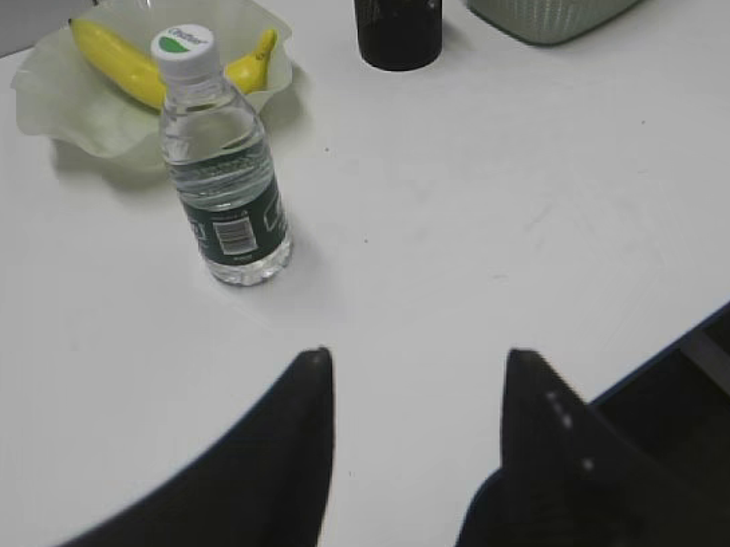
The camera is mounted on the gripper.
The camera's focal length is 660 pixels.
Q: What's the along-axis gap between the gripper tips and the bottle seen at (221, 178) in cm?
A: roughly 24.7 centimeters
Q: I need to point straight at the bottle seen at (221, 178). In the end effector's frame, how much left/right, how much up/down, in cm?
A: left by 10.4 centimeters; down by 3.4 centimeters
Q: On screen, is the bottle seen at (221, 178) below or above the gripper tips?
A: above
